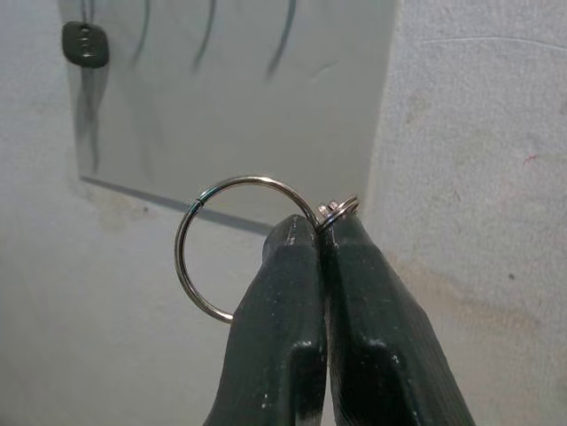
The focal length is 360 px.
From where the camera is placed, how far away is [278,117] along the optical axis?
24.3 centimetres

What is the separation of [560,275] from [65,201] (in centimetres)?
43.5

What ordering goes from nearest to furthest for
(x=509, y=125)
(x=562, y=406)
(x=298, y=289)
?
(x=298, y=289), (x=509, y=125), (x=562, y=406)

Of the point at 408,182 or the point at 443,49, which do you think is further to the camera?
the point at 408,182

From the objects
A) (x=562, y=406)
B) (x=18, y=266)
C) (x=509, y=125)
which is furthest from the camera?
(x=18, y=266)

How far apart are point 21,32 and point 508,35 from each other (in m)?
0.403

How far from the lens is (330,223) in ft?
0.302

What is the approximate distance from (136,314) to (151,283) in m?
0.053

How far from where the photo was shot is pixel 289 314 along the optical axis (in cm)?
6.0

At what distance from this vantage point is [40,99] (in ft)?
1.158

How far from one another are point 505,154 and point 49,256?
475mm

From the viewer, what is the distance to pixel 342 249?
0.248ft

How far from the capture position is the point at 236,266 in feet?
0.981

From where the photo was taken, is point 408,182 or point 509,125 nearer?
point 509,125

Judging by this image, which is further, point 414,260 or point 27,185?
point 27,185

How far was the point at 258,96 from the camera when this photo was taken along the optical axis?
0.246 meters

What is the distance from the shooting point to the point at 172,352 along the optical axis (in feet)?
1.225

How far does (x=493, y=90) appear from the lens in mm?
188

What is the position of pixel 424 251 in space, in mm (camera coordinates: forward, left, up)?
(227, -91, -27)

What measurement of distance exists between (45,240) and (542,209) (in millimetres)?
483

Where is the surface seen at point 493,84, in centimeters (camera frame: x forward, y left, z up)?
(18.8, -11.2, 6.6)

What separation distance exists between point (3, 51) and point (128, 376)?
0.377 meters

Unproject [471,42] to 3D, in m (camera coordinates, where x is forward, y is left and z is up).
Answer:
(0.187, -0.100, 0.088)
